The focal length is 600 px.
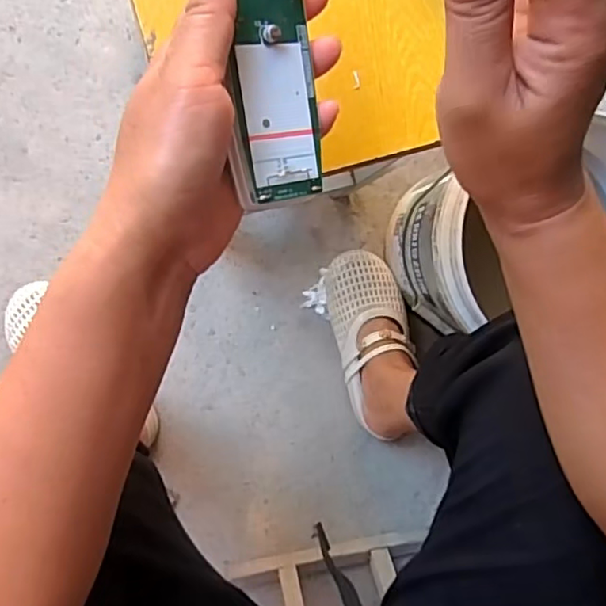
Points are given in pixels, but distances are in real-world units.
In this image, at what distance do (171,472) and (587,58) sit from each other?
0.727 meters

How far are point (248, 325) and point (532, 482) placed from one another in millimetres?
487

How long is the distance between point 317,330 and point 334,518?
0.859ft

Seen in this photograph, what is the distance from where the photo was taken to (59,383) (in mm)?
236

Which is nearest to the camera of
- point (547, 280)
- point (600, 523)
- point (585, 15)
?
point (585, 15)

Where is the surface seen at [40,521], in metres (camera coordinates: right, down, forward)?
(-0.107, 0.089, 0.241)

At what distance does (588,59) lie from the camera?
0.640 ft

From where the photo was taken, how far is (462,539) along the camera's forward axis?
16.88 inches

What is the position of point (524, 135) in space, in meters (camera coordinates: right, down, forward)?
(0.078, -0.059, 0.212)

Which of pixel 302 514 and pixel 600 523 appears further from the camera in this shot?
pixel 302 514

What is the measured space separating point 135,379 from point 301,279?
57.5 cm

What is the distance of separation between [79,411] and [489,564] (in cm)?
30.3

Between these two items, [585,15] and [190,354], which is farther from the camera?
[190,354]

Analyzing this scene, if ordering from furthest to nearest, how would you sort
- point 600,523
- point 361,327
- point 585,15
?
point 361,327 → point 600,523 → point 585,15

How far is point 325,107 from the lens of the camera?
0.277 metres

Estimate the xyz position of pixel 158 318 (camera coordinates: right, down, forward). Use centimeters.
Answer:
(-6.2, 0.7, 25.0)

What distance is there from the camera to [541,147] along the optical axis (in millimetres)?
219

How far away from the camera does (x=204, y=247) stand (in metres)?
0.252

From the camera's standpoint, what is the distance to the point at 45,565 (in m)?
0.245

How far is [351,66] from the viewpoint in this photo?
0.379m

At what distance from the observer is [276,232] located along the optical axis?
0.810 metres

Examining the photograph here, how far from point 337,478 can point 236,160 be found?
2.159ft

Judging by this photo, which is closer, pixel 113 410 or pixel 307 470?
pixel 113 410
